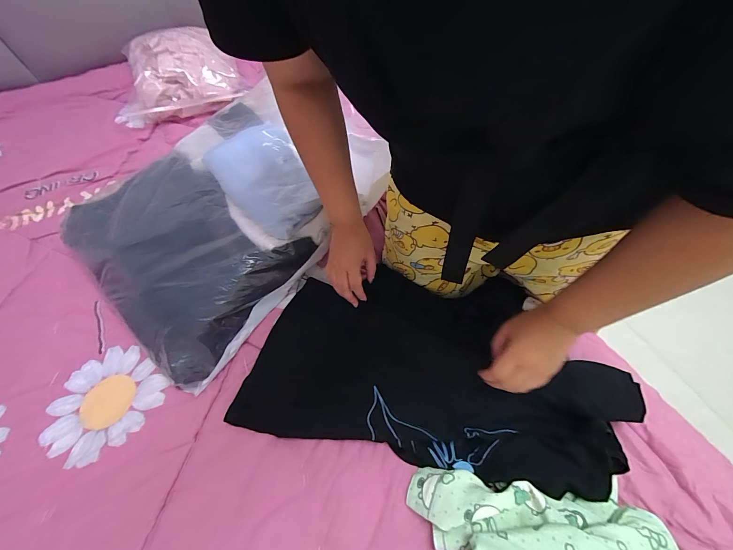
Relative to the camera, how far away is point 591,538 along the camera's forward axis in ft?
1.172

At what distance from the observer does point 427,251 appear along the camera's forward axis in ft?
1.710

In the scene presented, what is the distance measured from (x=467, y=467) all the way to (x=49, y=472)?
0.609 metres

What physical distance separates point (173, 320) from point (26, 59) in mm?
987

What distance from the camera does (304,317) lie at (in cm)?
56.4

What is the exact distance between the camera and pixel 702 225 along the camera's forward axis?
254mm

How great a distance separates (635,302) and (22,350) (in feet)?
2.992

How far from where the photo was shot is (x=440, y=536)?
0.402 meters

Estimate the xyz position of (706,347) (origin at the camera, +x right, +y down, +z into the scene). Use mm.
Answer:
(1406, 300, 1294)

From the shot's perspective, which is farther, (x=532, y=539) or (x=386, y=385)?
(x=386, y=385)

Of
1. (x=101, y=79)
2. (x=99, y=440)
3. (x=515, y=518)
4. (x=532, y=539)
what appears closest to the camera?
(x=532, y=539)

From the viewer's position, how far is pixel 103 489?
452 mm

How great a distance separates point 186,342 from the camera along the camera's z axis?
49.6 centimetres

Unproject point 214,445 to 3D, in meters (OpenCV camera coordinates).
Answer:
(-0.231, 0.260, 0.476)

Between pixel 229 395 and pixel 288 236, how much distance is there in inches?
11.17

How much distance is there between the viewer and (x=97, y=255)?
0.553 meters

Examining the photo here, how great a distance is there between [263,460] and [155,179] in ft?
1.810

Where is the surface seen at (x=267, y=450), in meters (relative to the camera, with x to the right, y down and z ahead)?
(-0.149, 0.262, 0.468)

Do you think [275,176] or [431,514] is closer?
[431,514]

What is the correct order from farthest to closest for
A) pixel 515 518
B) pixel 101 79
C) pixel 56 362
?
1. pixel 101 79
2. pixel 56 362
3. pixel 515 518

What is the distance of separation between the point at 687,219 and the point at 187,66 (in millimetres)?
1015

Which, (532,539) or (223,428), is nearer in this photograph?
(532,539)

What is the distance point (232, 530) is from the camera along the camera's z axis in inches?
16.83
